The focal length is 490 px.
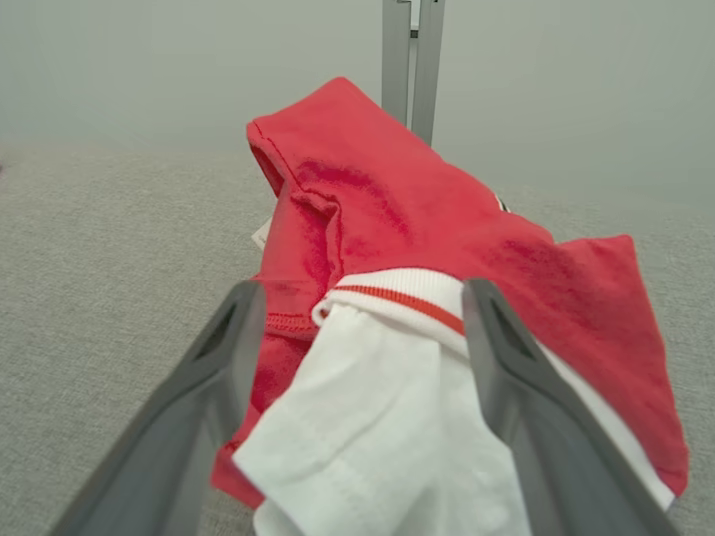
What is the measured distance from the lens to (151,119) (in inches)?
32.74

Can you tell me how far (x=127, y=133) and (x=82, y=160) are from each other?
0.442 meters

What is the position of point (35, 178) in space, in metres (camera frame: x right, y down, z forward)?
(-0.283, -0.079, 0.423)

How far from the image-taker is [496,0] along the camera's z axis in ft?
1.958

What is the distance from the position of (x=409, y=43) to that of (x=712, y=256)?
469 mm

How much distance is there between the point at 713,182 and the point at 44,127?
1.092 m

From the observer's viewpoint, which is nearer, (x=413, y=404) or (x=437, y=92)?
(x=413, y=404)

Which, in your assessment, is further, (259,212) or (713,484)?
(259,212)

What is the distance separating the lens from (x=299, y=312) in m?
0.154

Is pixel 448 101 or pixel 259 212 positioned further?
pixel 448 101

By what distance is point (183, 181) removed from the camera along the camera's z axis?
0.413 meters

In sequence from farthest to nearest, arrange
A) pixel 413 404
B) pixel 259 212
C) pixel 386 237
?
1. pixel 259 212
2. pixel 386 237
3. pixel 413 404

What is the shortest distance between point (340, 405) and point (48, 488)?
0.507ft

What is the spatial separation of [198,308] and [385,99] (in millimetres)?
519

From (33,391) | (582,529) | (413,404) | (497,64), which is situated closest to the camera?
(582,529)

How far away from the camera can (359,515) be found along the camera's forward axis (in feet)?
0.375

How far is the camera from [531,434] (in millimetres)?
75

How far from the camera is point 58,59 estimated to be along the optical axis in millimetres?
814

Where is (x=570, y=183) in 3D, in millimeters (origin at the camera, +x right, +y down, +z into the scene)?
(298, -118, 695)

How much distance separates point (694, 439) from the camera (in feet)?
0.693

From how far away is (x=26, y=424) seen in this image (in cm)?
22.0

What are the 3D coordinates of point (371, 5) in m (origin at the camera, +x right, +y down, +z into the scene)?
(0.019, -0.345, 0.640)

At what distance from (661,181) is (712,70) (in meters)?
0.146
